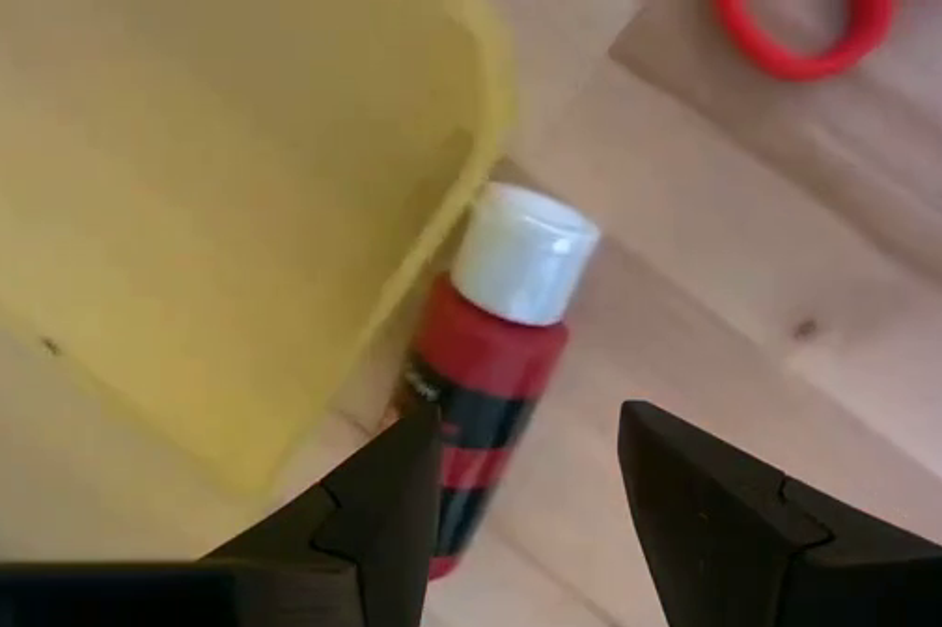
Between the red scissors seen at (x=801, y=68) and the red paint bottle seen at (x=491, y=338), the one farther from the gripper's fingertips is the red scissors.
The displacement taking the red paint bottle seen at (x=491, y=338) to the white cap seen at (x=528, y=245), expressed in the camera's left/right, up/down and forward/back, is 0.8cm right, 2.0cm up and 0.6cm back.
